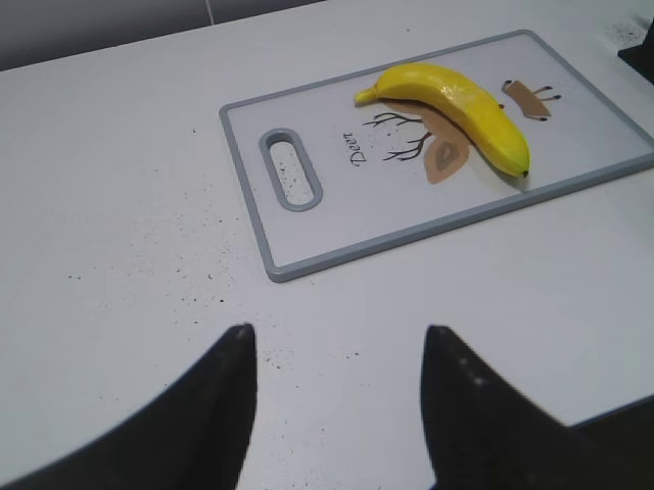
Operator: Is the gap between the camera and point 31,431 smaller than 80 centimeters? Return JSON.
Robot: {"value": true}
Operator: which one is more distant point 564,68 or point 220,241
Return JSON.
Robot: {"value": "point 564,68"}
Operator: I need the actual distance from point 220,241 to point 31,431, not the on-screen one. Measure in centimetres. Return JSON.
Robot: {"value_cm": 18.6}
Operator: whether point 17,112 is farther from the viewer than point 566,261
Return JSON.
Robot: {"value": true}
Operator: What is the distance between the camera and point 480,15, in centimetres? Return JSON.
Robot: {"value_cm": 60.7}
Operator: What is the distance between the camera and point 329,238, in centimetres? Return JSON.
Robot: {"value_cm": 41.3}
